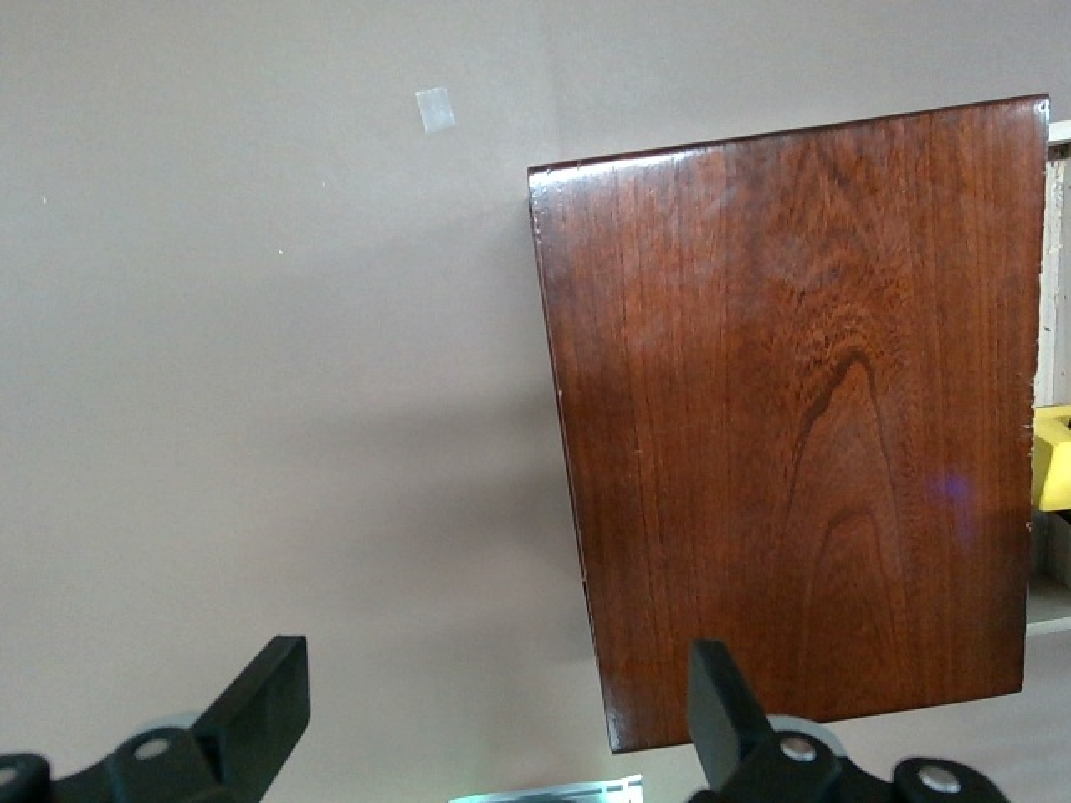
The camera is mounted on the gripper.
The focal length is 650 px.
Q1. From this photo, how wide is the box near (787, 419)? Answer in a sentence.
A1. That'd be about 25.4 cm.

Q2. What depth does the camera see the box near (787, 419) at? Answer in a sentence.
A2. I'd estimate 34.6 cm.

